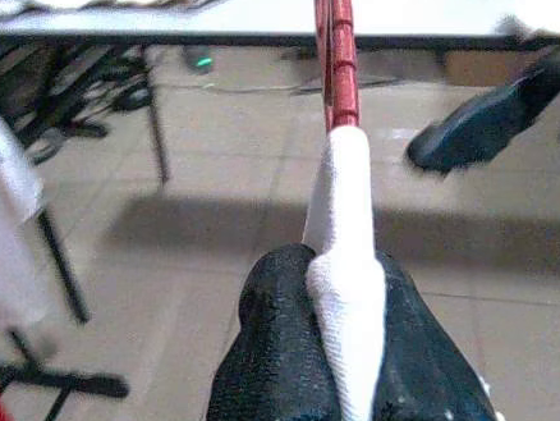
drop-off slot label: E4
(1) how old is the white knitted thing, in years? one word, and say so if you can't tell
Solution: unknown
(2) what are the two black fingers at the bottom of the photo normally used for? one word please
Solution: gripping
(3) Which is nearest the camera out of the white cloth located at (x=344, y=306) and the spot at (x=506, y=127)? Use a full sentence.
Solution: Of the white cloth located at (x=344, y=306) and the spot at (x=506, y=127), the shallower in depth is the white cloth located at (x=344, y=306).
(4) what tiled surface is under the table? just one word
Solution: floor
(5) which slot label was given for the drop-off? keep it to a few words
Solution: slot E4
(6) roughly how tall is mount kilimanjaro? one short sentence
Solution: it's about 5,895 metres tall.
